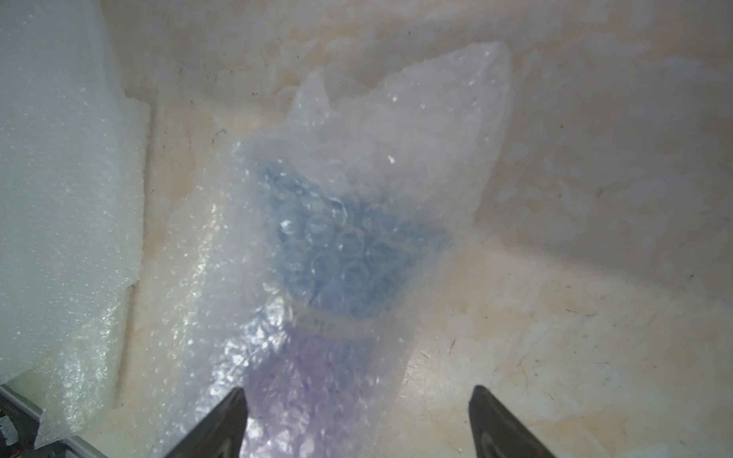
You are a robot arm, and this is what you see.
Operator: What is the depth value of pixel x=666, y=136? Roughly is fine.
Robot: About 14 cm from the camera.
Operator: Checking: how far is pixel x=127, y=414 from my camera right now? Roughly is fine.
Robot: The depth is 28 cm.
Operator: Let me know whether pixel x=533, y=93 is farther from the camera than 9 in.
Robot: no
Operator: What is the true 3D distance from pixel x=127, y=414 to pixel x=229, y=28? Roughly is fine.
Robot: Estimated: 37 cm.
